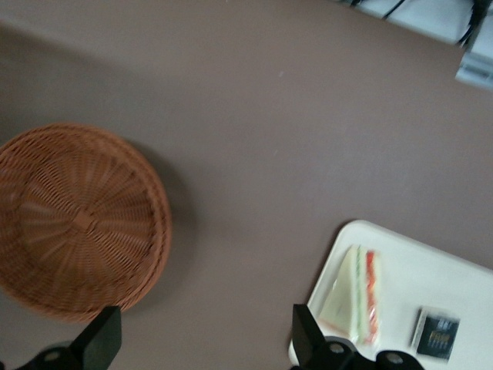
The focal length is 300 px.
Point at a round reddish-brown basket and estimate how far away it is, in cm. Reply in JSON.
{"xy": [86, 215], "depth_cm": 46.5}
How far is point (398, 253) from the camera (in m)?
0.48
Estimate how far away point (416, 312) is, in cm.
48.9
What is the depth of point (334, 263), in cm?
47.9
